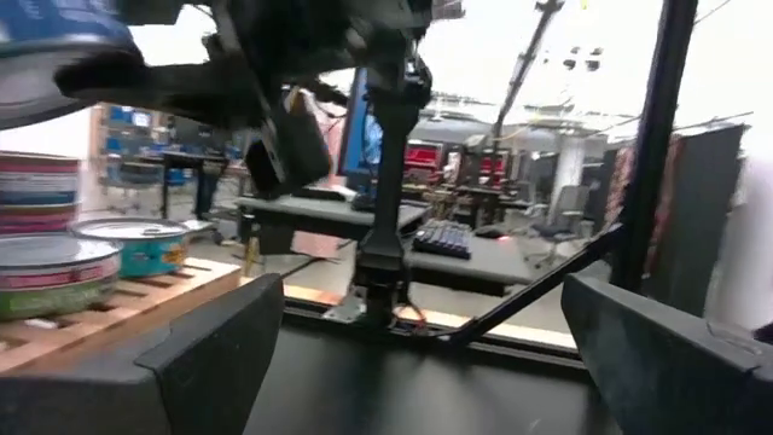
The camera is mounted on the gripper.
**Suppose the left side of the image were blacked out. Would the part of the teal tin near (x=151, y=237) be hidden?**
yes

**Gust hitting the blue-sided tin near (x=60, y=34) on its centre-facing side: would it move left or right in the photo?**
left

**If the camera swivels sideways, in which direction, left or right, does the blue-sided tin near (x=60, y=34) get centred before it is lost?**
left

